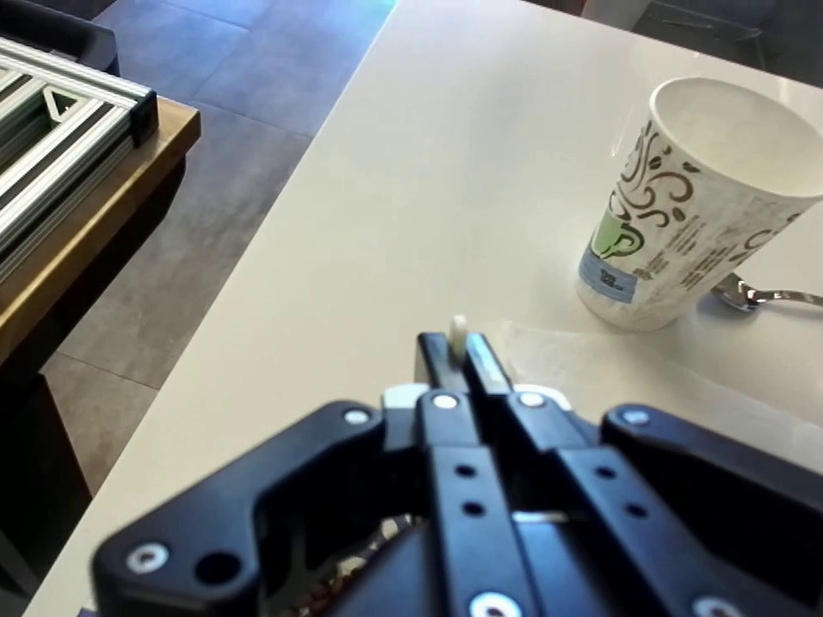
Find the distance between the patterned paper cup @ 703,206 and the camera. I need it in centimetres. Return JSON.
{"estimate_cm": 27.4}

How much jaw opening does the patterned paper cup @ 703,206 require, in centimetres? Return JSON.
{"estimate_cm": 7.8}

